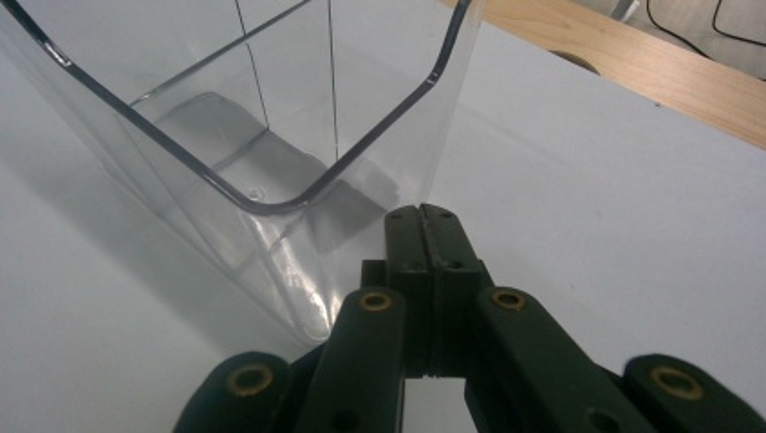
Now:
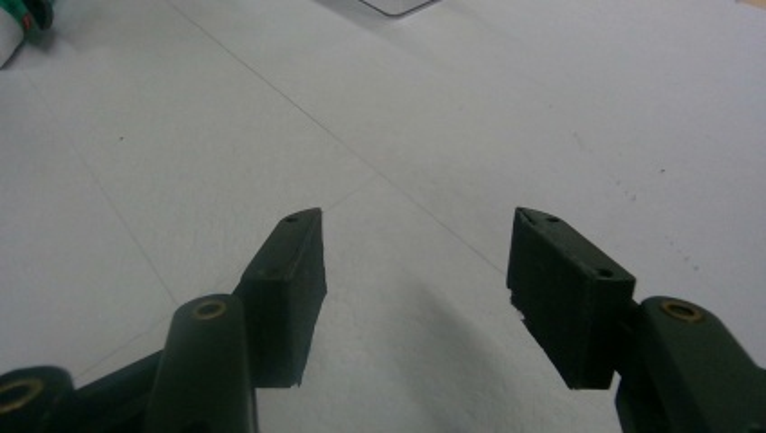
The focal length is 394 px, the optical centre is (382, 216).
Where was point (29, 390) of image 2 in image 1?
on the gripper
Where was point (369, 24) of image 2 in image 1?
[110, 225]
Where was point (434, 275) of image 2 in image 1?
out of view
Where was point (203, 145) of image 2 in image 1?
out of view
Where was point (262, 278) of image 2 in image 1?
on the gripper
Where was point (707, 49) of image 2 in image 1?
[625, 212]
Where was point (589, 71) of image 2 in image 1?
hidden
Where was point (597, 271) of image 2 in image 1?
on the gripper
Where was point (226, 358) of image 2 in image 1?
on the gripper
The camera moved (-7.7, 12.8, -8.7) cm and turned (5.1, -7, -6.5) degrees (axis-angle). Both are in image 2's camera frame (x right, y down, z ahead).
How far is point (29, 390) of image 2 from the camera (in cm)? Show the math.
In image 1: it moves with the camera, so can't triangulate
Estimated depth: about 5.2 cm
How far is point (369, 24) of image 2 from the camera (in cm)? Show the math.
In image 1: (110, 225)
Lens distortion: small
Corrected for the turn = (110, 225) rotated by (-5.1, 7, 6.5) degrees = (174, 232)
Parallax in y = 232 - 24 = 208 px
Pixels from centre = 232 - 216 = 16 px
Depth = (focal length * move down - pixels from centre * move ahead) / parallax = (394 * 12.8 - 16 * (-8.7)) / 208 = (5043.2 - (-139.2)) / 208 = 5182.4 / 208 = 24.9 cm
